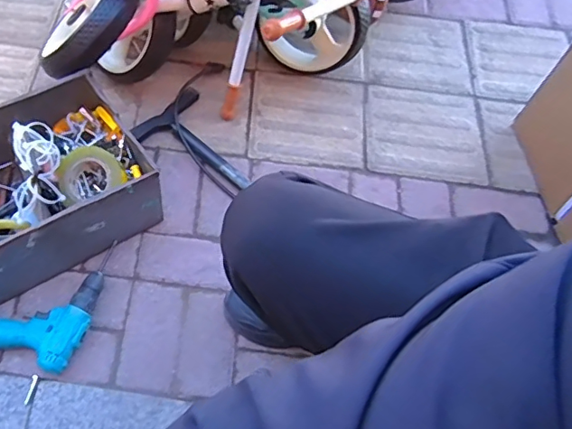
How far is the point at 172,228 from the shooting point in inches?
38.21

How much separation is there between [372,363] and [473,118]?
1072 millimetres

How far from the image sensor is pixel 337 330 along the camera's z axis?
486 millimetres

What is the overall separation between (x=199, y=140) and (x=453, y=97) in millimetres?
586

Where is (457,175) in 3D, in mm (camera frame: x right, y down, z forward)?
(331, -77, 1136)

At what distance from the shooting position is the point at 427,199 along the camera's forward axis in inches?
43.77

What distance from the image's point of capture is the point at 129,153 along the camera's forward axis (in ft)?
3.156

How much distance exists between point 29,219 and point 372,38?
2.987 ft

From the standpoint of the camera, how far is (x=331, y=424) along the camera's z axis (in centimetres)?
24.3

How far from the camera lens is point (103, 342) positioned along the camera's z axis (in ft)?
2.771

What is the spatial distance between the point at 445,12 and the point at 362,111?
15.79 inches

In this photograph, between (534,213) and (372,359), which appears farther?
(534,213)

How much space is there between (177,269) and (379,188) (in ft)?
1.459

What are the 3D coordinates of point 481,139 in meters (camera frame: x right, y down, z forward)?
(0.395, -0.157, 1.202)

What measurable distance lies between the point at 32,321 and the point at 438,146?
878 millimetres

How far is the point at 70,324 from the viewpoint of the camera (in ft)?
2.623

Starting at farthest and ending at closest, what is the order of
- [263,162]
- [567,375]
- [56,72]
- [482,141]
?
[482,141]
[263,162]
[56,72]
[567,375]

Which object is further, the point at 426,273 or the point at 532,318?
the point at 426,273

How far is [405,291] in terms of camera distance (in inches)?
18.12

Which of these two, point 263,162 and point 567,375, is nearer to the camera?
point 567,375

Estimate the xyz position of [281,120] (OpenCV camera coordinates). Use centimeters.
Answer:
(-1.9, -20.4, 114.3)

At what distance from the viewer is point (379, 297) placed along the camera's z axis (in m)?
0.465

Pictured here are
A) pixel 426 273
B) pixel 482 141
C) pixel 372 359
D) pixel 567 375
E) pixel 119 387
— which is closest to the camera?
pixel 567 375
